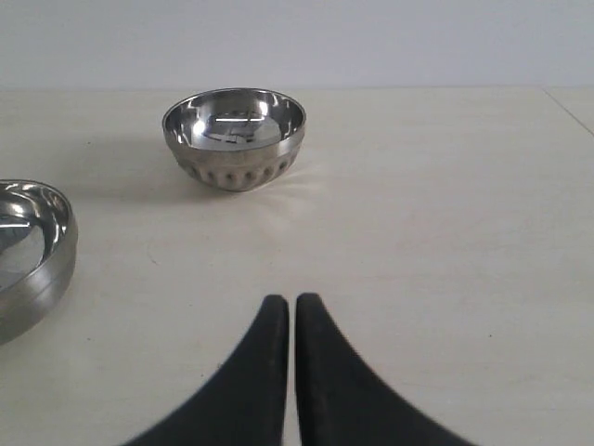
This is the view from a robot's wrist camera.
Could you tell me whether the dimpled bowl near (234, 137) would fit into a gap 6.7 cm wide? No.
Give me the direct distance from the dimpled bowl near (234, 137) to the smooth bowl near (28, 252). 20.9 cm.
